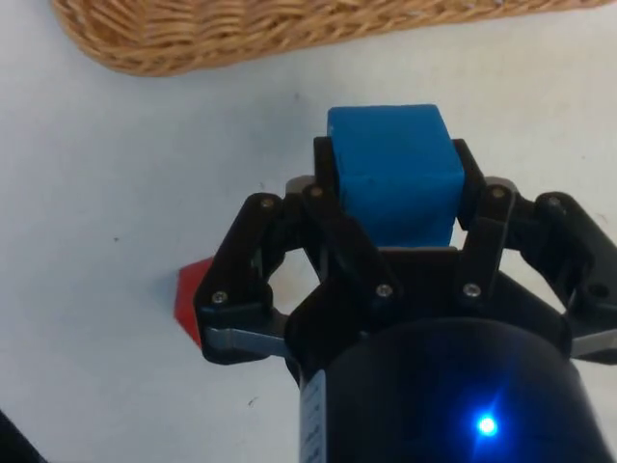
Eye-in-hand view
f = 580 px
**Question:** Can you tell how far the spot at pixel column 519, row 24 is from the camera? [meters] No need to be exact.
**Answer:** 0.34 m

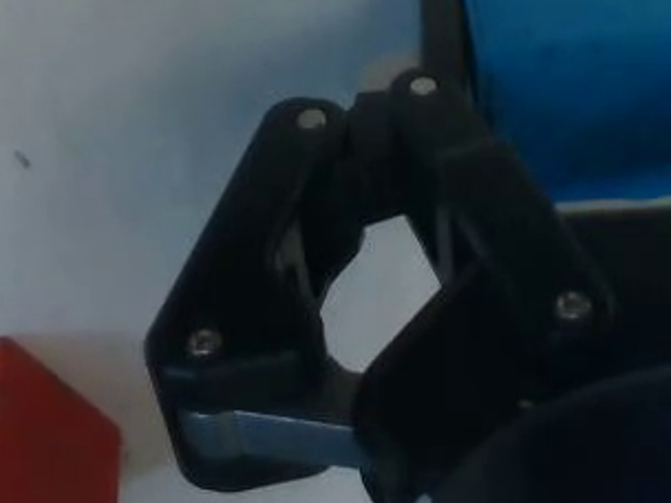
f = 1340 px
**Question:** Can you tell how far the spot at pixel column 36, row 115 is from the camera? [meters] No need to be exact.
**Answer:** 0.29 m

